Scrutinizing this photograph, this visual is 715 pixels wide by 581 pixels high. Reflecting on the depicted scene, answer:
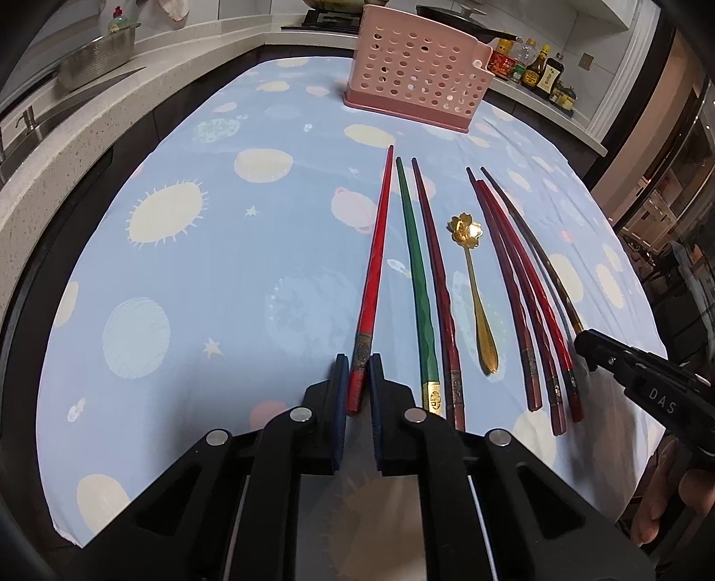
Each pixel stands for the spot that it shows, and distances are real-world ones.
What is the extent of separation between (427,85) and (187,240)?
320mm

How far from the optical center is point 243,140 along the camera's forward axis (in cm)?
21.1

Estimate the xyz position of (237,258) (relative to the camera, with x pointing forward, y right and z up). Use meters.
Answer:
(0.146, -0.069, 0.018)

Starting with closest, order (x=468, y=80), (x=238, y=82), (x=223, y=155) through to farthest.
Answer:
1. (x=223, y=155)
2. (x=468, y=80)
3. (x=238, y=82)

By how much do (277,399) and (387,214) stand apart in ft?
0.457

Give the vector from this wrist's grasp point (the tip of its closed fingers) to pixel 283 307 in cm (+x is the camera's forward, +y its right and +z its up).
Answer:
(0.6, -3.8, 2.6)

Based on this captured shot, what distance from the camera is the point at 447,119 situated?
0.313 m

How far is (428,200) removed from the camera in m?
0.206

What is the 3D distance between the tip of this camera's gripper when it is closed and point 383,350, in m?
0.014

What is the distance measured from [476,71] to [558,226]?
221 millimetres

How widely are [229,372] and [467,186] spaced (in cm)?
24.7

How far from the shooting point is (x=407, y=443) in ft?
0.221

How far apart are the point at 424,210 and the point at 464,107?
0.234 metres

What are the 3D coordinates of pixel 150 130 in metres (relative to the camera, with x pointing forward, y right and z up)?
(0.230, -0.264, 0.203)

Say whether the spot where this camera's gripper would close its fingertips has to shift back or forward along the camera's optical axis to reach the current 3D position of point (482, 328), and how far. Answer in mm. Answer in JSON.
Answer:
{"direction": "forward", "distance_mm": 22}

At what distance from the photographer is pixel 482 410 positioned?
126 mm

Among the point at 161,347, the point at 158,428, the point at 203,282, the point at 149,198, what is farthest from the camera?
the point at 149,198

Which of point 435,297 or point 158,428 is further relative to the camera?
point 435,297

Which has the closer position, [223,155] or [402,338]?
[402,338]

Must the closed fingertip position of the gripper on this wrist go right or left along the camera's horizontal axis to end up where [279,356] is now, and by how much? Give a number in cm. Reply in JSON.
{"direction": "left", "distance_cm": 3.6}

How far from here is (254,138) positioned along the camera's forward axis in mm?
215

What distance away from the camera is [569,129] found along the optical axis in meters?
0.649

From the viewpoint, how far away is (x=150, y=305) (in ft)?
0.394

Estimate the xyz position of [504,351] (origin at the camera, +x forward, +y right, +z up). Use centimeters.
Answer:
(14.8, 8.9, -3.8)

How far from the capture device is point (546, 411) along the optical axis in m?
0.130
